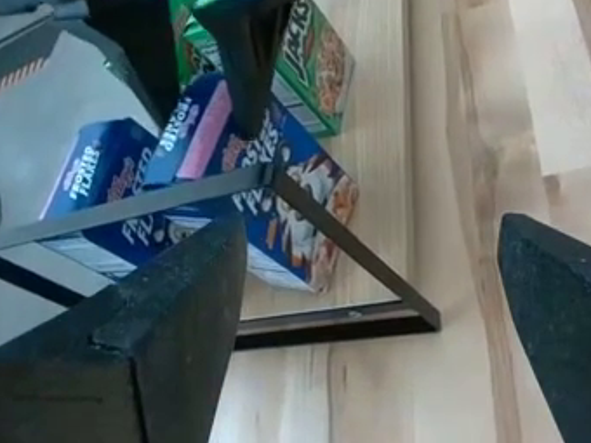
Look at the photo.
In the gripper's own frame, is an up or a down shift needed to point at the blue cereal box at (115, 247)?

down

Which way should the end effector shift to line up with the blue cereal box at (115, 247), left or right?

left

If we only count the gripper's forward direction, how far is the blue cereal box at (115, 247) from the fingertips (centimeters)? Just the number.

15.8

